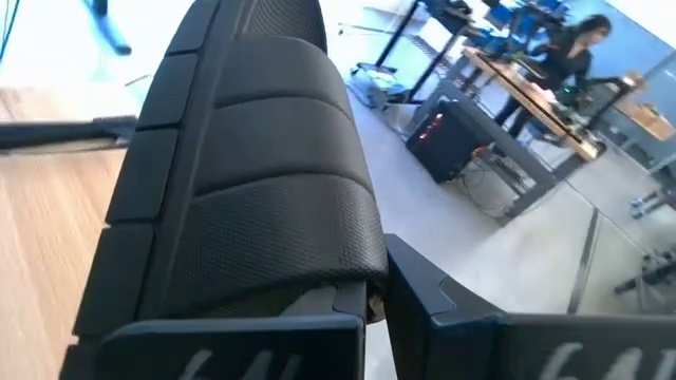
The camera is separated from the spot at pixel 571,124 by 2.5 m.
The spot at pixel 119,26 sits 2.0 m from the camera.
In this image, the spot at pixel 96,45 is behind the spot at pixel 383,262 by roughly 1.7 m.
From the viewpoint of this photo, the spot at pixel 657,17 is 3.9 m away.
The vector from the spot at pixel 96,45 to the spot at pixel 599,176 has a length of 5.9 m.
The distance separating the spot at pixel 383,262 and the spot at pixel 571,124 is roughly 3.0 m.
